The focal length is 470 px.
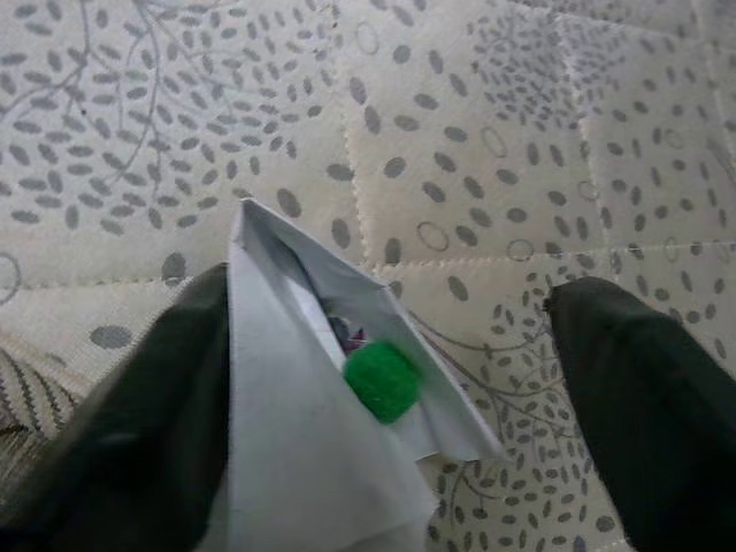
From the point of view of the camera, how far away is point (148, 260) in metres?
0.116

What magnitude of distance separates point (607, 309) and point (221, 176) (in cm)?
9.9

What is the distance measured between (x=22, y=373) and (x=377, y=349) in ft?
0.261

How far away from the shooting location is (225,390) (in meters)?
0.072

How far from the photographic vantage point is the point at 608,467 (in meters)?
0.078

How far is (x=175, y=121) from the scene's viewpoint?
0.125 meters

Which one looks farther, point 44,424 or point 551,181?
point 551,181

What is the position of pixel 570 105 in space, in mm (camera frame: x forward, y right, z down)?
(187, 82, -67)

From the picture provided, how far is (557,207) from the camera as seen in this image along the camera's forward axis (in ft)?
0.571

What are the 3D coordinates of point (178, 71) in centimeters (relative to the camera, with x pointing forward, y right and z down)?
(12.8, -5.2, -5.5)

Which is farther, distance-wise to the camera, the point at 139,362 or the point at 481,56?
the point at 481,56

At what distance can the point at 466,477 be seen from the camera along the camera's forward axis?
14.0cm

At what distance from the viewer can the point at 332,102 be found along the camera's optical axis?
0.475 ft

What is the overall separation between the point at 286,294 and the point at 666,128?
0.196 metres

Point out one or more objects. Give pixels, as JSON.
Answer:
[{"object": "white paper", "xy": [321, 426]}]

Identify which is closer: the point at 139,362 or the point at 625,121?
the point at 139,362

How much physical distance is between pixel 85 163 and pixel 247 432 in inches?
3.27

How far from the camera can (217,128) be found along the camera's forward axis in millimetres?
129
